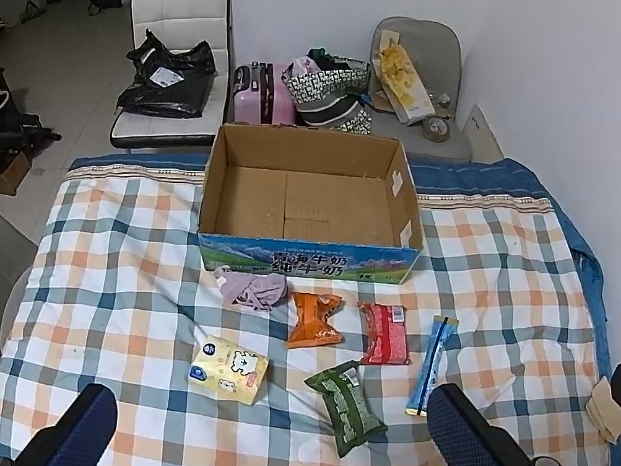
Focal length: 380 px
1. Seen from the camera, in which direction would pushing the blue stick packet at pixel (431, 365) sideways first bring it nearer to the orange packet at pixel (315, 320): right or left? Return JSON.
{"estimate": "left"}
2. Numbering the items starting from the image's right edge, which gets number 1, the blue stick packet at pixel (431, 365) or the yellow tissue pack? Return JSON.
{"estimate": "the blue stick packet"}
